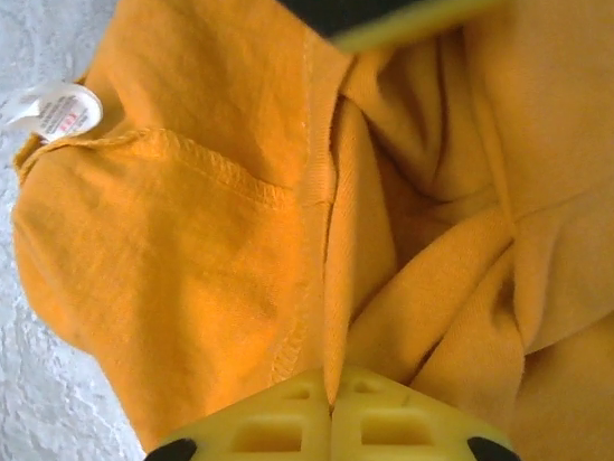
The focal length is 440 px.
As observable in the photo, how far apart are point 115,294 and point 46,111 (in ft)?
0.17

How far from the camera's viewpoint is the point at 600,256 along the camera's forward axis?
103 mm

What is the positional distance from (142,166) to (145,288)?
0.03 meters

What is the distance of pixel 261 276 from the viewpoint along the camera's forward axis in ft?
0.41

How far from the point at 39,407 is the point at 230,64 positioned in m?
0.12

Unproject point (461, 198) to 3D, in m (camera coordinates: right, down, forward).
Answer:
(0.041, -0.009, 0.115)

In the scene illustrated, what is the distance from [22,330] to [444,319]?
136 millimetres

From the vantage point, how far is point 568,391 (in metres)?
0.11

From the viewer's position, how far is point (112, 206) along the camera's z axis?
0.11 m

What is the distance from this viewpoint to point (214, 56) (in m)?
0.13

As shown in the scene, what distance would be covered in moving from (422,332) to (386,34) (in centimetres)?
6.2

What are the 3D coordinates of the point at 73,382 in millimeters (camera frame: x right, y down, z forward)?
(-76, 49, 145)

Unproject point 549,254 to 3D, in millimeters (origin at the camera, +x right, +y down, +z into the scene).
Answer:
(56, 6, 98)

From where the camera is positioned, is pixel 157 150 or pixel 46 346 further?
pixel 46 346

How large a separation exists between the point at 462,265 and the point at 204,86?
0.09 metres

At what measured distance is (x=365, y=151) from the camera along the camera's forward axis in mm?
93

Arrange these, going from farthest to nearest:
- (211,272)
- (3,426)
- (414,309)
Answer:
(3,426) → (211,272) → (414,309)

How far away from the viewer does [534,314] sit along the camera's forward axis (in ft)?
0.31

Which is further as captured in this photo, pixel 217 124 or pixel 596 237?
pixel 217 124

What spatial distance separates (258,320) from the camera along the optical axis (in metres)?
0.12

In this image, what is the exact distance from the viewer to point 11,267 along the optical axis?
0.15 meters

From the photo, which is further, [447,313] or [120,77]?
[120,77]

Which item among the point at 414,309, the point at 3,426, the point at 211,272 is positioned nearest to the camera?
the point at 414,309
